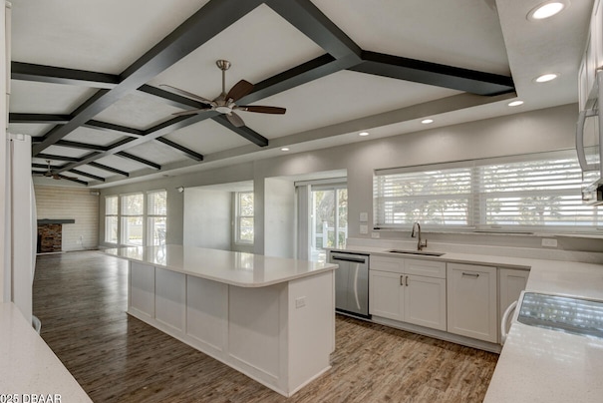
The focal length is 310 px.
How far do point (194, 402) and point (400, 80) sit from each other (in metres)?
3.33

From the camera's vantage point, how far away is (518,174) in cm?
333

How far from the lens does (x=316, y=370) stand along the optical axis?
2.55m

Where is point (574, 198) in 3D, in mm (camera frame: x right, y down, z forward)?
(2624, -32, 3008)

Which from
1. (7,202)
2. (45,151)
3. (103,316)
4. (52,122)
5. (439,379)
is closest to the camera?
(7,202)

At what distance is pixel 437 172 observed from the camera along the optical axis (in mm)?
3907

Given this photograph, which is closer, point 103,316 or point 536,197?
point 536,197

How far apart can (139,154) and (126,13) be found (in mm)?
5383

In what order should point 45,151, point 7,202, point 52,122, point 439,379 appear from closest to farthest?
point 7,202 → point 439,379 → point 52,122 → point 45,151

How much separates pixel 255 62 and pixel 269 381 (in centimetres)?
288

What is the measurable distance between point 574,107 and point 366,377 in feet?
10.3

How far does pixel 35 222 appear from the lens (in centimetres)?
176

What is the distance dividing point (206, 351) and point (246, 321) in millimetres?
713

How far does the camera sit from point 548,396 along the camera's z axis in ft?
2.59

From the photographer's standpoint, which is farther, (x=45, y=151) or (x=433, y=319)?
(x=45, y=151)

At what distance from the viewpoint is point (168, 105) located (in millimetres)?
4463

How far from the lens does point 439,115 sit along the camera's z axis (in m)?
3.42

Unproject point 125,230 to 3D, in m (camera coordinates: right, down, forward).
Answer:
(-6.07, 1.02, 10.74)

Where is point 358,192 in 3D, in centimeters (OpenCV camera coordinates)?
(83, -14, 456)

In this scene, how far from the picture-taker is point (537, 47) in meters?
2.03

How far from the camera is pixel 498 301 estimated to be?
292 cm

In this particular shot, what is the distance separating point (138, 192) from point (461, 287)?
9.59m

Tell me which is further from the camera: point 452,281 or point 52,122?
point 52,122
